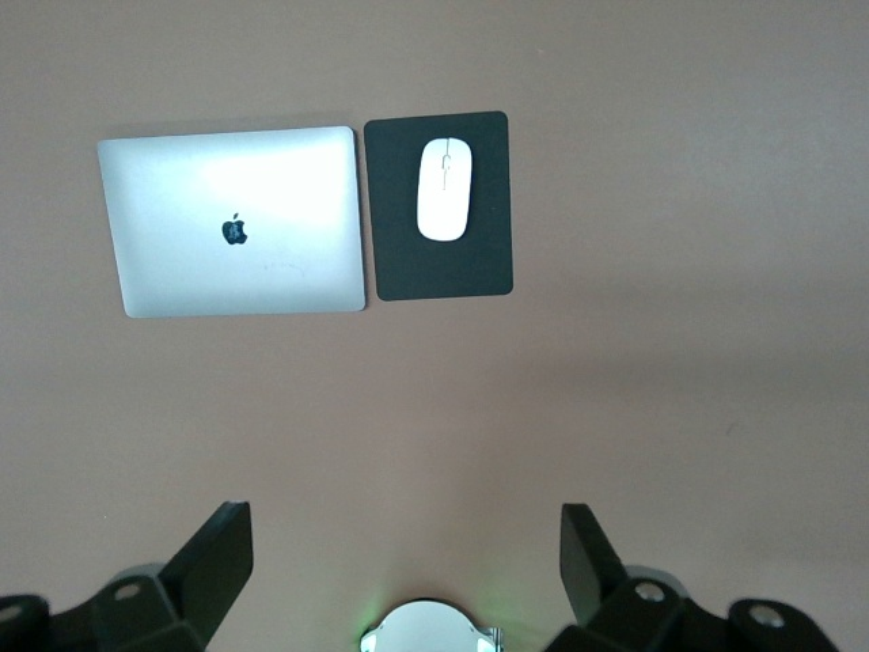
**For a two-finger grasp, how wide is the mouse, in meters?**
0.058 meters

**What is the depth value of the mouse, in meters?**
0.587 meters

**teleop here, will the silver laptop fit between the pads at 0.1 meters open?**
No

